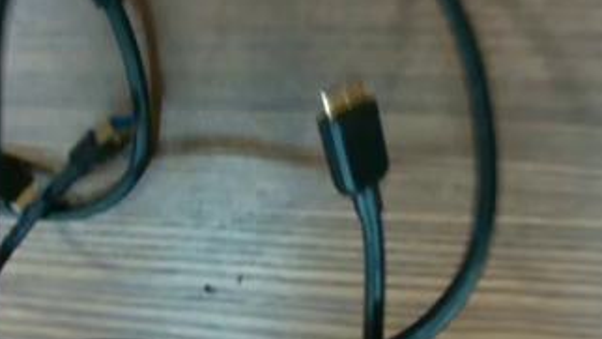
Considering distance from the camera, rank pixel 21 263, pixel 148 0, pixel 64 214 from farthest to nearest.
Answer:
pixel 21 263 > pixel 64 214 > pixel 148 0

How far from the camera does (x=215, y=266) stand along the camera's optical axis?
231mm

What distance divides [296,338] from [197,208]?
6.5 centimetres

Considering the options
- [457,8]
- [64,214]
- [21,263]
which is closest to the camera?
[457,8]

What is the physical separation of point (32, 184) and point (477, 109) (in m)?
0.167

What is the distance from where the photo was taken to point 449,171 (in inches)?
7.41

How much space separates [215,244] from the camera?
226mm

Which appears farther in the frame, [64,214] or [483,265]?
[64,214]

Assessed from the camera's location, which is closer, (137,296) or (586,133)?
(586,133)

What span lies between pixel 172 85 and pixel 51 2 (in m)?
0.047

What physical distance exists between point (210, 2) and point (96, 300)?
141 mm

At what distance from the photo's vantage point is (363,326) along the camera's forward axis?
0.739ft

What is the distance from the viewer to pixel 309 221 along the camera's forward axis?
0.210 m

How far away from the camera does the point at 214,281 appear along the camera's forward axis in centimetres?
23.4

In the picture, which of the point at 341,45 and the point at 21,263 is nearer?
the point at 341,45

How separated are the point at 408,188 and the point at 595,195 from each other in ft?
0.183

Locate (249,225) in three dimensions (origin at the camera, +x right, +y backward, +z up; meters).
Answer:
(-0.018, -0.218, -0.020)

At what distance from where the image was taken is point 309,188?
8.04 inches

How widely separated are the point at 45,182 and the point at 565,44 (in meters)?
0.187

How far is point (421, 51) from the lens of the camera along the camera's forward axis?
174 millimetres

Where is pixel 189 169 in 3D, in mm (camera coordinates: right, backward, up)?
(-39, -213, 0)

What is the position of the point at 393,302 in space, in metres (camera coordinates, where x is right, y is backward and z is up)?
(0.033, -0.216, -0.048)

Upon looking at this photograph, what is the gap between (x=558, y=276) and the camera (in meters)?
0.195
